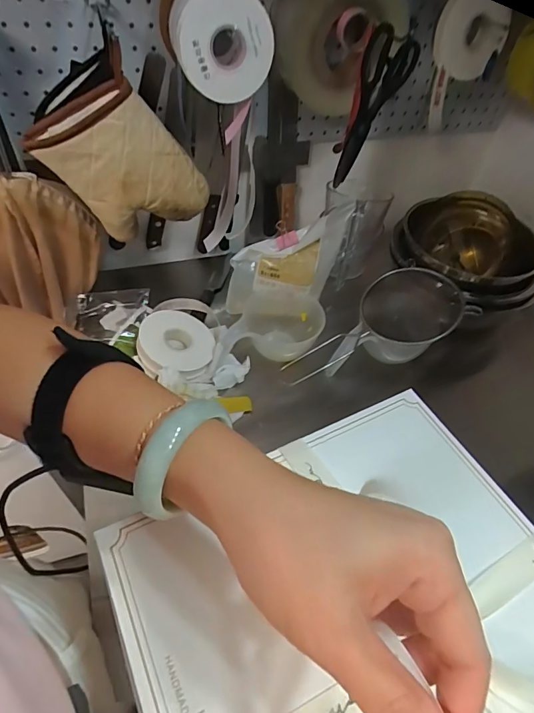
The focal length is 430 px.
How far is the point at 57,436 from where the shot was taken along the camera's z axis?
0.229 meters

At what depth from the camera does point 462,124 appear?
0.812 metres

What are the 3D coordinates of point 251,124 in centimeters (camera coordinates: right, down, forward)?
(-2.6, -38.2, 70.2)

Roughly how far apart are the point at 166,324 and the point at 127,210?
175 mm

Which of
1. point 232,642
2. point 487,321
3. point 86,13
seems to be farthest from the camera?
point 487,321

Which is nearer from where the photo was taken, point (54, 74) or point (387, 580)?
point (387, 580)

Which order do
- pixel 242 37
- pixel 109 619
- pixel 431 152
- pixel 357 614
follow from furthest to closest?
pixel 431 152 > pixel 109 619 > pixel 242 37 > pixel 357 614

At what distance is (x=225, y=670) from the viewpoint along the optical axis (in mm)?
227

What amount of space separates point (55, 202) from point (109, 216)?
0.087 m

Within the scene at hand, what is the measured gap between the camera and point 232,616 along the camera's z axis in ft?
0.797

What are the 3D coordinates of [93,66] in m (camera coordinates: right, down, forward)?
(-0.210, -0.351, 0.517)

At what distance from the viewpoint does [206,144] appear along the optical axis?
730 mm

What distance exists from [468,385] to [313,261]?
1.340ft

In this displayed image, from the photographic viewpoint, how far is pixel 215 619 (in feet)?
0.793

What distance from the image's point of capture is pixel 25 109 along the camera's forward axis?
2.171 ft

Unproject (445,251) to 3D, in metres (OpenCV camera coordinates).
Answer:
(0.353, -0.207, 0.841)

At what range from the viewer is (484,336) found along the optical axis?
80.8 cm

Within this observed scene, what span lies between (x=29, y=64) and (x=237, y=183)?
363mm

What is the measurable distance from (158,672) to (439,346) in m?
0.764

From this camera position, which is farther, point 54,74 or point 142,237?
point 142,237

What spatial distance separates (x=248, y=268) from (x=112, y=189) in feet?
0.815

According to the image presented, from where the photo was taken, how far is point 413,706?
138mm

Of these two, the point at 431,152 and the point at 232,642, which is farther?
the point at 431,152
